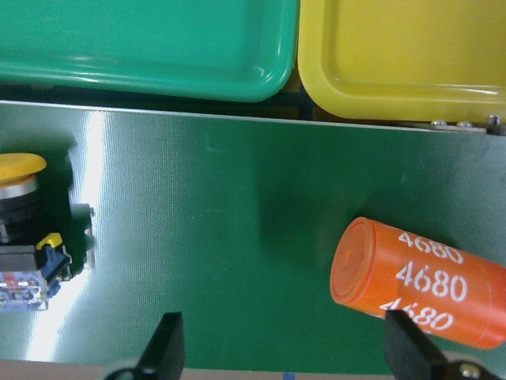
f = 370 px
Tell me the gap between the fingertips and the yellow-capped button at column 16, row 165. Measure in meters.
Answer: That's about 0.142m.
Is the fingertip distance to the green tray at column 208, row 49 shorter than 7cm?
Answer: No.
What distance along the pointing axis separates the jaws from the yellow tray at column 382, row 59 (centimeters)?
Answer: The yellow tray at column 382, row 59: 10.6cm.
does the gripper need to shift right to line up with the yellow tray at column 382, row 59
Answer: Yes.
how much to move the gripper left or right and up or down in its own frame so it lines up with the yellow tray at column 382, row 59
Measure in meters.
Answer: Move the gripper 0.075m right and 0.135m up.
